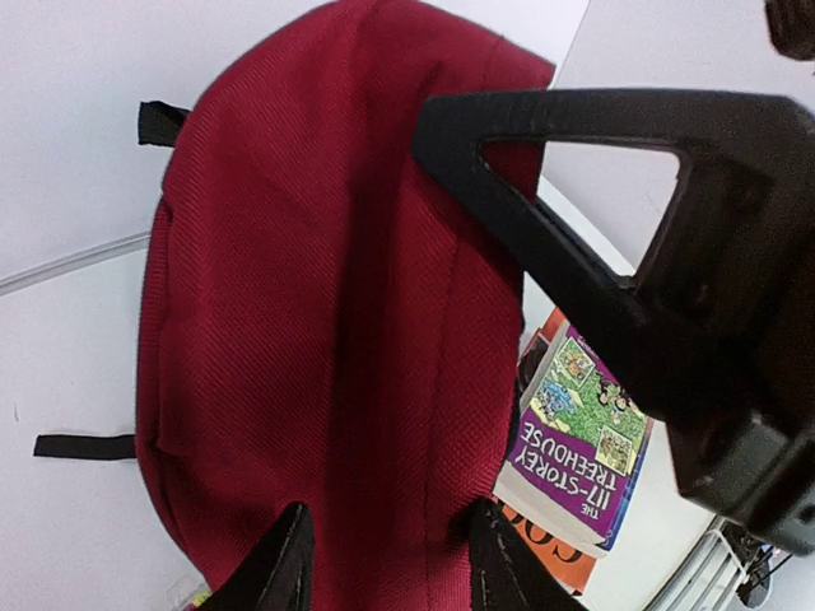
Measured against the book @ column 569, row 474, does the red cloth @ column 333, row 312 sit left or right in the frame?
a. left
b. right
a
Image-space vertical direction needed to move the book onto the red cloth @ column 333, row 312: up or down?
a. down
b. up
b
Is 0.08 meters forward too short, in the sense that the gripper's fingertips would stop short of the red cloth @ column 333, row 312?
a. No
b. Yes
a
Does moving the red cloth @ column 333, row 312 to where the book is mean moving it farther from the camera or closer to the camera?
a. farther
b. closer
a
